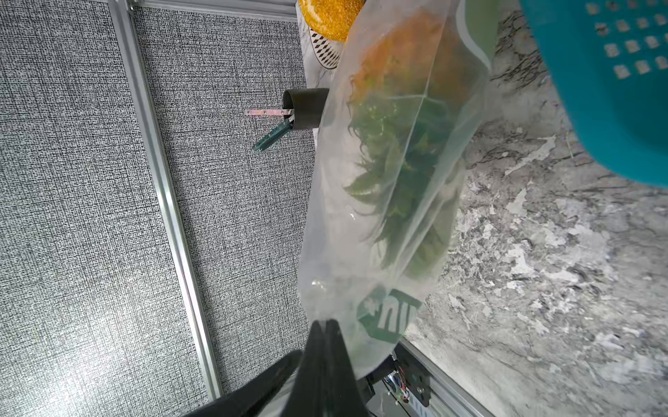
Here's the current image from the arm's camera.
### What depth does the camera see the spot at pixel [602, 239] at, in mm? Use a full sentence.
The spot at pixel [602, 239] lies at roughly 185 mm from the camera.

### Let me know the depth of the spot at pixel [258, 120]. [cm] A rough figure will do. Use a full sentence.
The camera sees the spot at pixel [258, 120] at a depth of 66 cm.

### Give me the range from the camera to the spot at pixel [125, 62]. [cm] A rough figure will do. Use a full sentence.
Seen from the camera, the spot at pixel [125, 62] lies at a depth of 51 cm.

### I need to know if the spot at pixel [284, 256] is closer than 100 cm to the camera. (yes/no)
yes

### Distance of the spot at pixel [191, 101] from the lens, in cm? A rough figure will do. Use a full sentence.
The distance from the camera to the spot at pixel [191, 101] is 59 cm.

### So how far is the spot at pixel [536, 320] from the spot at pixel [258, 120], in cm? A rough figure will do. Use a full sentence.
Between the spot at pixel [536, 320] and the spot at pixel [258, 120], the distance is 67 cm.

